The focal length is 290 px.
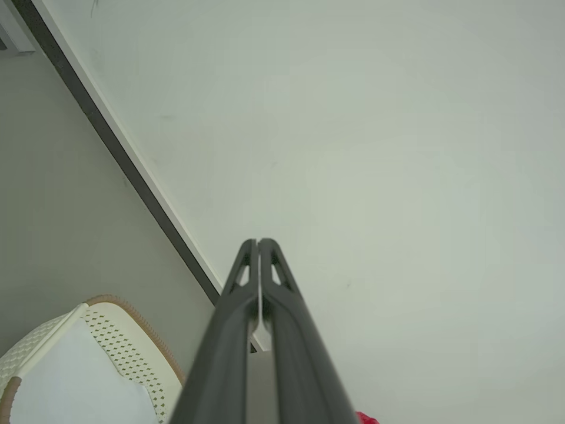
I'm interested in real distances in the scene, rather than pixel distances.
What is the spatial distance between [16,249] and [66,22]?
51.2 centimetres

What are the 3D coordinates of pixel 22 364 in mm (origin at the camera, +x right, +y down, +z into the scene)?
(-293, 173, 278)

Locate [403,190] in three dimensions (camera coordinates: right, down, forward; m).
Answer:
(0.291, -0.051, 0.724)

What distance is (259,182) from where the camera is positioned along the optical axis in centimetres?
73.4

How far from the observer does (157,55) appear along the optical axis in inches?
24.11

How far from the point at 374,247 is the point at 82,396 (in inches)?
28.21

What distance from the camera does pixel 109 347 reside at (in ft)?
1.534

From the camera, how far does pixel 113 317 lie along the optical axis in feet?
1.419

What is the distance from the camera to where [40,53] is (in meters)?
0.587

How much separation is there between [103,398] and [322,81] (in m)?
0.732

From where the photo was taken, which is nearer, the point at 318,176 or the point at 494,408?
the point at 318,176

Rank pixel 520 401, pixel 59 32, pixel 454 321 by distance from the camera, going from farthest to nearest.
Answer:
pixel 520 401 → pixel 454 321 → pixel 59 32

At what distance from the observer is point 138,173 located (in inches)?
28.75

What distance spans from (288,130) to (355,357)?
0.803 m

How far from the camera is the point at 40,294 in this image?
436 mm

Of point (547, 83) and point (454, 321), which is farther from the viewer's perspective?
point (454, 321)

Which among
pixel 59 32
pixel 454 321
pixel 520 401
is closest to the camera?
pixel 59 32

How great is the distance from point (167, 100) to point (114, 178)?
0.241 meters

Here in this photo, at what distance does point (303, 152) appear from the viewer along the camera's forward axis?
69.5cm

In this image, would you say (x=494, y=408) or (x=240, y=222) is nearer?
(x=240, y=222)

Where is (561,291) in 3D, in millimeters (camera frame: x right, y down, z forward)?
(771, 219, 820)

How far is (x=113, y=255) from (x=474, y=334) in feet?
3.474

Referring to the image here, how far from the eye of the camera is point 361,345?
97.0 cm
